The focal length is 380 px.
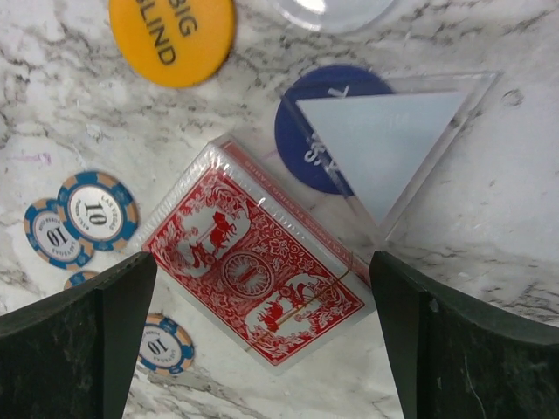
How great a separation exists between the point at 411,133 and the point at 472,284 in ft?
0.23

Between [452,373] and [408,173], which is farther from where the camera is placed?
[408,173]

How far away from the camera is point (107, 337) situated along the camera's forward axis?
106mm

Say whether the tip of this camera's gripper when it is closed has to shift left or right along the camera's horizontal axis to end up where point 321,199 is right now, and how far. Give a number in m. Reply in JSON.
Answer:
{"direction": "right", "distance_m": 0.023}

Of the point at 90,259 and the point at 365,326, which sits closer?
the point at 365,326

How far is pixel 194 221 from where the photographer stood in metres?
0.15

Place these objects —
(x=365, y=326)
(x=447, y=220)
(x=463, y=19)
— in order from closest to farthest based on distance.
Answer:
(x=463, y=19), (x=447, y=220), (x=365, y=326)

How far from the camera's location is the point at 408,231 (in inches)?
5.93

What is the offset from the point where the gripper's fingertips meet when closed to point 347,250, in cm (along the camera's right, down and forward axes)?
(3.4, -0.3, 0.8)

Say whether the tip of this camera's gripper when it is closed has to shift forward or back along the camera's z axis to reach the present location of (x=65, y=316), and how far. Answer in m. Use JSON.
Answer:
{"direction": "back", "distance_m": 0.064}

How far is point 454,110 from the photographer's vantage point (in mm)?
122

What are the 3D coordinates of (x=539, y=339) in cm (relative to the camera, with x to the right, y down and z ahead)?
(4.3, 2.2, 6.3)

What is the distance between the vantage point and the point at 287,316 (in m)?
0.15

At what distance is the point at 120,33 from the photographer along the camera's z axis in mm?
144

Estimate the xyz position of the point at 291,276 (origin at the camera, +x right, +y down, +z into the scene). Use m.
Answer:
(0.005, 0.026, 0.147)

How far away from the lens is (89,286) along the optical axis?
0.10m

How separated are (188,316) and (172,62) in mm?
124

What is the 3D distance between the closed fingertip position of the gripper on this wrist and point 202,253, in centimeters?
2.5

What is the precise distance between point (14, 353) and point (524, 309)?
0.17 m

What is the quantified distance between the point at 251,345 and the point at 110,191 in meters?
0.10

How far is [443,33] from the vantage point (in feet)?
0.40

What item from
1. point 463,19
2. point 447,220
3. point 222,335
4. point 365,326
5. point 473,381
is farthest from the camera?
point 222,335

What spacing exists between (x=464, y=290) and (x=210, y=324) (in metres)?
0.12

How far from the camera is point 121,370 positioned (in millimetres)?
115

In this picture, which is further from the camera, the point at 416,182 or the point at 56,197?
the point at 56,197

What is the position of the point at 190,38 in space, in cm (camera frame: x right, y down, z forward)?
(-3.2, -6.2, 13.8)

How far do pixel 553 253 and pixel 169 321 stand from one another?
6.94 inches
